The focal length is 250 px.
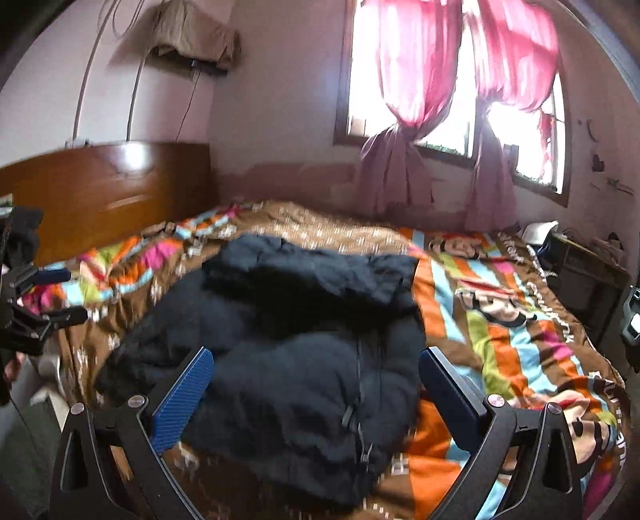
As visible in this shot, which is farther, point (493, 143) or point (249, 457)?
point (493, 143)

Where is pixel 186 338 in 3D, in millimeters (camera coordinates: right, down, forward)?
(-210, 97, 349)

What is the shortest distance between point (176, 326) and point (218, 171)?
4.921 ft

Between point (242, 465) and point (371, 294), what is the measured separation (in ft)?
1.136

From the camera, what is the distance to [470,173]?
3.839ft

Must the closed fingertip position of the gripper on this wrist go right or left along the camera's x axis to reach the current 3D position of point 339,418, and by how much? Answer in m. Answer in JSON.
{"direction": "right", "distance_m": 0.025}

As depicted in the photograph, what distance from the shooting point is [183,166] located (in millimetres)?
1196

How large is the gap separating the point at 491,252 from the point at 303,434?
1.278 meters

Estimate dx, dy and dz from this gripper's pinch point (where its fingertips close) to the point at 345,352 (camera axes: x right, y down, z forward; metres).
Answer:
(0.041, 0.068, 0.206)

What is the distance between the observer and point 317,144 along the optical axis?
1333 mm

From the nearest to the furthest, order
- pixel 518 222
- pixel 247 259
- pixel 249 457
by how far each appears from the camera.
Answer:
pixel 249 457, pixel 247 259, pixel 518 222

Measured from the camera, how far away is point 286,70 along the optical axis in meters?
1.151

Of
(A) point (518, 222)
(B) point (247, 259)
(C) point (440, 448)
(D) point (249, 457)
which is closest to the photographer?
(D) point (249, 457)

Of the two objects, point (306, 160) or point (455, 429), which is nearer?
point (455, 429)

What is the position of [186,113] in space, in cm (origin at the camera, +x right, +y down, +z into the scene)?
(-81.5, -103.4, 112.3)

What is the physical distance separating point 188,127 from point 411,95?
1358mm

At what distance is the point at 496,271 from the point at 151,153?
1755 mm

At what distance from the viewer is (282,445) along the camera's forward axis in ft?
0.678

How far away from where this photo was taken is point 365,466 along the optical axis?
207mm

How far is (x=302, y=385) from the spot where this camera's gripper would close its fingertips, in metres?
0.165

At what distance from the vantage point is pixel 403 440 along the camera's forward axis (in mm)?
256

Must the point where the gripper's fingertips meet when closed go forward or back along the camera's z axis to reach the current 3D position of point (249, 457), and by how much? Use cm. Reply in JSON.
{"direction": "forward", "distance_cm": 6.5}

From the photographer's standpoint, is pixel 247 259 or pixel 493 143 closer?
pixel 247 259

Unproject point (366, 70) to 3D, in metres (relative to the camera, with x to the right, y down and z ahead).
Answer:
(0.302, -1.255, 1.062)

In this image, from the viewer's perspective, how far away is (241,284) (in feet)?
1.568

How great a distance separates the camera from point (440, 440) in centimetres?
26.5

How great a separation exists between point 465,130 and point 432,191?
20.03 inches
